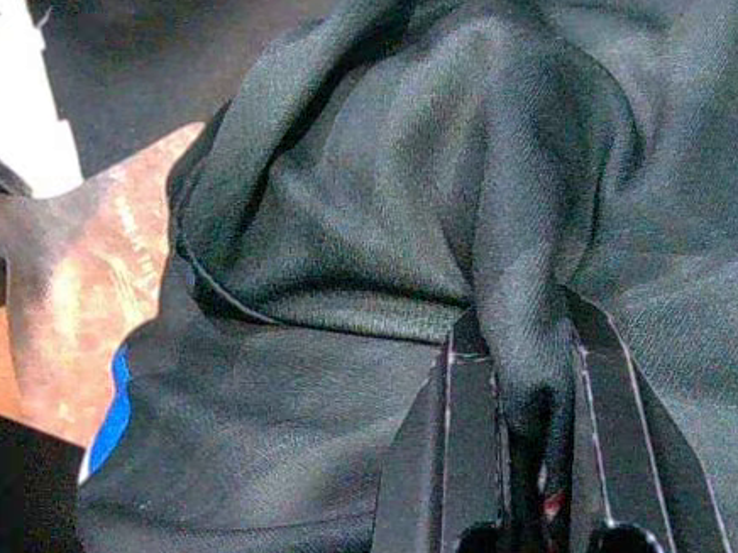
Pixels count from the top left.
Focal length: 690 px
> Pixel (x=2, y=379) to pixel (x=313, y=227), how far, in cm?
It comes to 89cm.
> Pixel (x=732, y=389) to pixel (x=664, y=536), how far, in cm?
It comes to 4cm.
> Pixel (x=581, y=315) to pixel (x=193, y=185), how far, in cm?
It comes to 9cm.
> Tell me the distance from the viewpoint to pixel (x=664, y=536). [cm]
That's 6cm.
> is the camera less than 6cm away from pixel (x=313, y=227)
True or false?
false
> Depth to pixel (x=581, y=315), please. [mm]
It's 88mm away.
